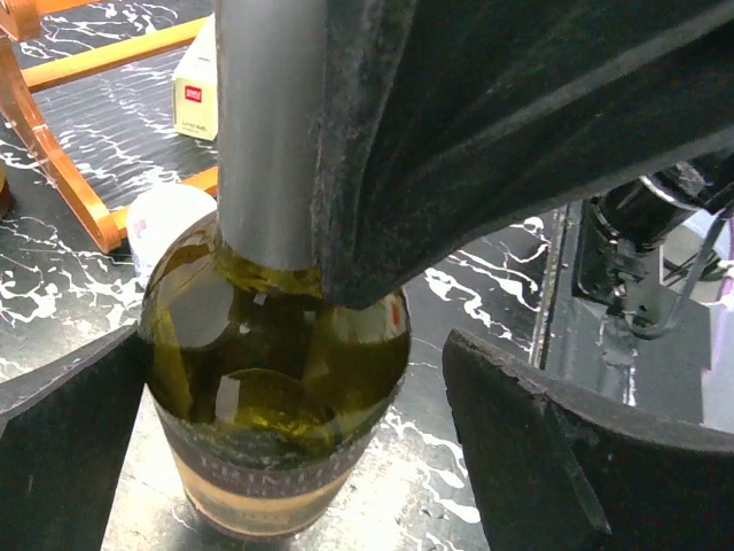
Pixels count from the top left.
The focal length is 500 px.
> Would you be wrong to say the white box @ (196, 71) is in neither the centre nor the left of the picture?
Yes
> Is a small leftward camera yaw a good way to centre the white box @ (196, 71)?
Yes
